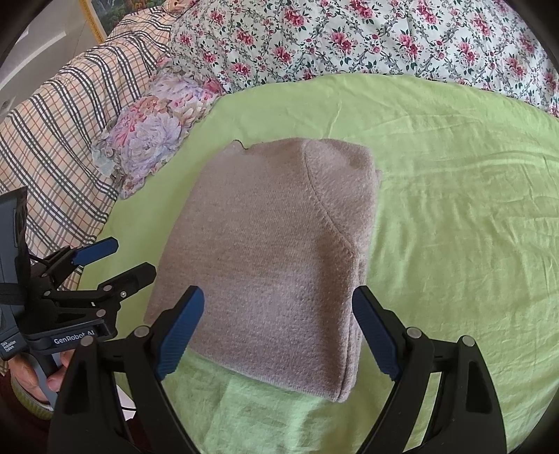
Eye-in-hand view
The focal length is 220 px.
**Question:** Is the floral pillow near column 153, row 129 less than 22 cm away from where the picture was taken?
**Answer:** Nope

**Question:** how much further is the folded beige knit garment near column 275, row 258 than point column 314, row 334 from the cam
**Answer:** 3.0 cm

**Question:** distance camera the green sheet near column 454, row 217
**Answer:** 18.9 cm

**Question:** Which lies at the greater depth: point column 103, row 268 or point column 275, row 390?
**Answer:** Point column 103, row 268

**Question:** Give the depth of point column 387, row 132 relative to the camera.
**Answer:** 29.7 cm

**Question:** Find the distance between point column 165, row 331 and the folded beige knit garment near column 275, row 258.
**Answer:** 12.1 cm

